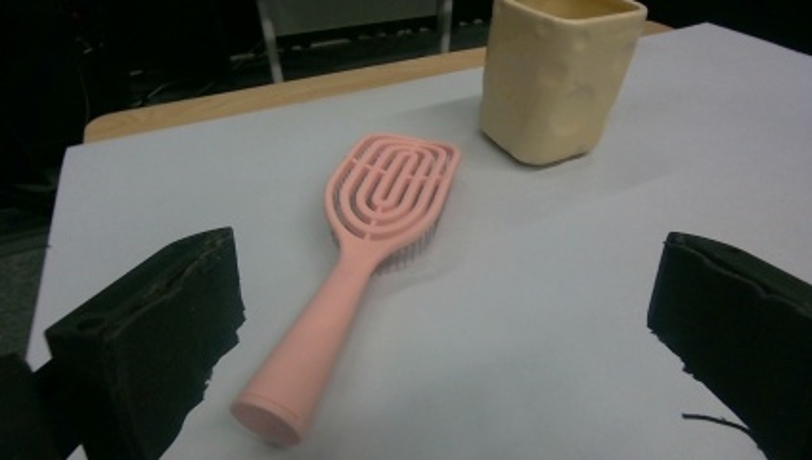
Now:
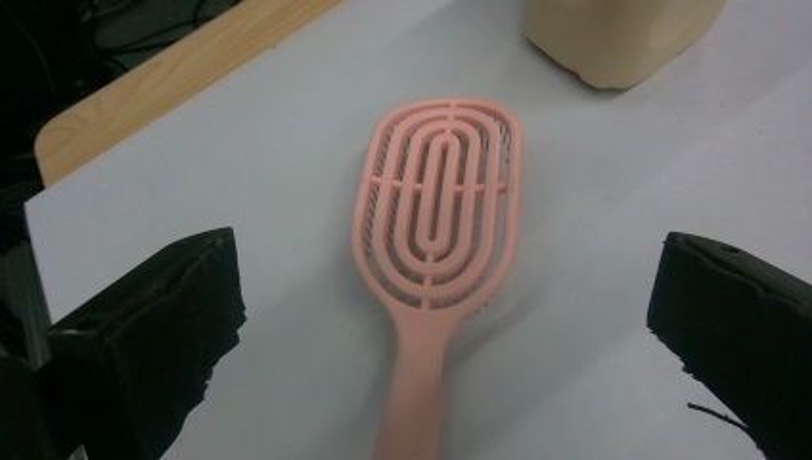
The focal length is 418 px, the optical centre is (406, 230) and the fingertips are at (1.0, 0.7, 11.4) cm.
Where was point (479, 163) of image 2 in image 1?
[428, 167]
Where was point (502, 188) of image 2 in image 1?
[439, 179]
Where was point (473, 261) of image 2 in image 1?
[407, 216]
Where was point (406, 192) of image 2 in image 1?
[373, 172]
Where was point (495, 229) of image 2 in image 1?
[427, 200]
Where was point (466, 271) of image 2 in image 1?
[400, 220]
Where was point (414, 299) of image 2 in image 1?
[361, 233]
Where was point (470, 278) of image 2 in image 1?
[403, 223]
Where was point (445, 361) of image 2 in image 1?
[370, 279]
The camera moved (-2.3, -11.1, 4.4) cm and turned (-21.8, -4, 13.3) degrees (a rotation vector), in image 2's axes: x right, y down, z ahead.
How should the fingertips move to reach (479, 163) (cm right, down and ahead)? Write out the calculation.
Same point in image 1: (428, 167)
Lens distortion: small
Without the rotation = (428, 167) rotated by (21.8, 4, -13.3) degrees = (425, -22)
Shift in y = -22 - 163 = -185 px
Pixels from centre = -22 - 230 = -252 px
Depth = (focal length * move down - pixels from centre * move ahead) / shift = (418 * (-11.1) - (-252) * 4.4) / (-185) = (-4639.8 - (-1108.8)) / (-185) = -3531 / (-185) = 19.1 cm
Right of the camera = (x - centre x) * depth / focal length = (479 - 406) * 19.1 / 418 = 3.3 cm
Down from the camera = (y - centre y) * depth / focal length = (163 - 230) * 19.1 / 418 = -3.1 cm
Offset = (right, down, depth) - fingertips = (3.3, -3.1, 19.1) - (1.0, 0.7, 11.4) = (2.3, -3.8, 7.7) cm
Between the fingers? no
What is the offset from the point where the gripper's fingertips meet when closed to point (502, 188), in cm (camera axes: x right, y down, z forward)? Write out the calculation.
Same point in image 1: (439, 179)
Lens distortion: small
Without the rotation = (439, 179) rotated by (21.8, 4, -13.3) degrees = (440, -10)
Shift in y = -10 - 188 = -198 px
Pixels from centre = -10 - 230 = -240 px
Depth = (focal length * move down - pixels from centre * move ahead) / shift = (418 * (-11.1) - (-240) * 4.4) / (-198) = (-4639.8 - (-1056)) / (-198) = -3583.8 / (-198) = 18.1 cm
Right of the camera = (x - centre x) * depth / focal length = (502 - 406) * 18.1 / 418 = 4.2 cm
Down from the camera = (y - centre y) * depth / focal length = (188 - 230) * 18.1 / 418 = -1.8 cm
Offset = (right, down, depth) - fingertips = (4.2, -1.8, 18.1) - (1.0, 0.7, 11.4) = (3.2, -2.5, 6.7) cm
Between the fingers? no
